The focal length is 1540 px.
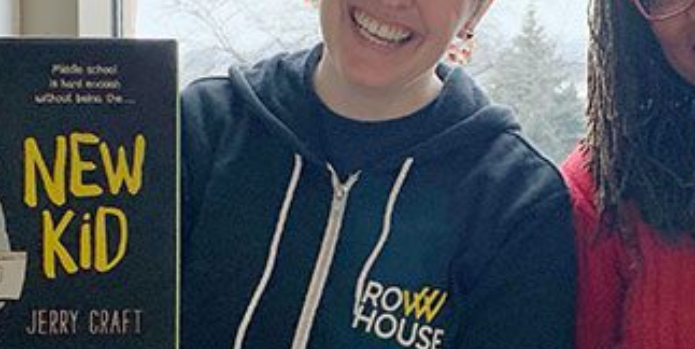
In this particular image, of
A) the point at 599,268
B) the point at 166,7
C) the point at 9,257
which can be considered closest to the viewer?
the point at 9,257

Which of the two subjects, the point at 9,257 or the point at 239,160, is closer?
the point at 9,257

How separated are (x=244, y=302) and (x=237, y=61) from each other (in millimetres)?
407

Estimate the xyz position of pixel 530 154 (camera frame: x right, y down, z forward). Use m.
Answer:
(0.22, -0.03, 1.86)

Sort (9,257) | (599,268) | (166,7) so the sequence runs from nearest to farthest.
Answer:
(9,257), (599,268), (166,7)

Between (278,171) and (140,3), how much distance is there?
423 mm

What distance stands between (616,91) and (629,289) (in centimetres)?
24

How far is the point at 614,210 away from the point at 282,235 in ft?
1.30

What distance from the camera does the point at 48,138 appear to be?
3.50ft

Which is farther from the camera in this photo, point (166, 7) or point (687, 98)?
point (166, 7)

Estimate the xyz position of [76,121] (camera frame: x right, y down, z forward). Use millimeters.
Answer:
(-180, -35, 1063)

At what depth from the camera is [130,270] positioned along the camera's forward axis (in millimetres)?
1070

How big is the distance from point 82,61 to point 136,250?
13 centimetres

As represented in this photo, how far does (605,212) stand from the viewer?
1821mm

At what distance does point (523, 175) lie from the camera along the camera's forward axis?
1841mm

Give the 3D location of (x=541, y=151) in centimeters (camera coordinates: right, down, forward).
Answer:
(24, -3, 188)

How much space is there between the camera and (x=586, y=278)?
5.97ft

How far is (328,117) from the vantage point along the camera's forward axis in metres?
1.89

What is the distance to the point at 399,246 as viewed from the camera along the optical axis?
182cm

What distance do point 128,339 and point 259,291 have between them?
77cm

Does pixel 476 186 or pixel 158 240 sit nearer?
pixel 158 240

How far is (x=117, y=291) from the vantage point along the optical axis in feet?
3.50

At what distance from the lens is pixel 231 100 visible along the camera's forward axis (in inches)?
75.3
